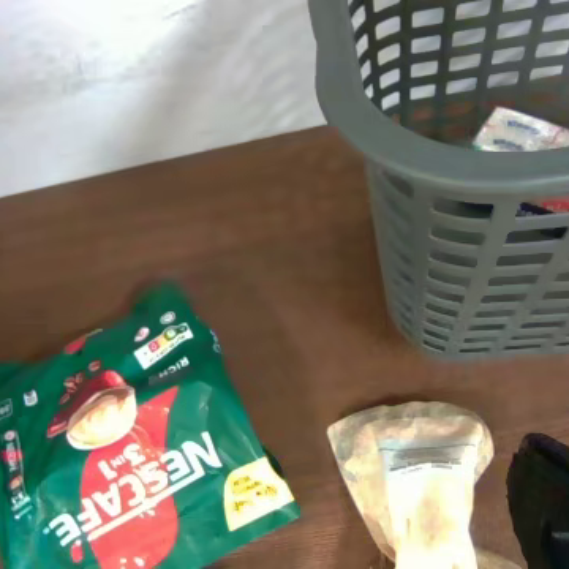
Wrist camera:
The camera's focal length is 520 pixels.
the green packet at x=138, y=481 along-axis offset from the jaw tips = 7.8 in
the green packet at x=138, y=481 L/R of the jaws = Left
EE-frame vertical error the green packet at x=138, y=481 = Down 8.5 in
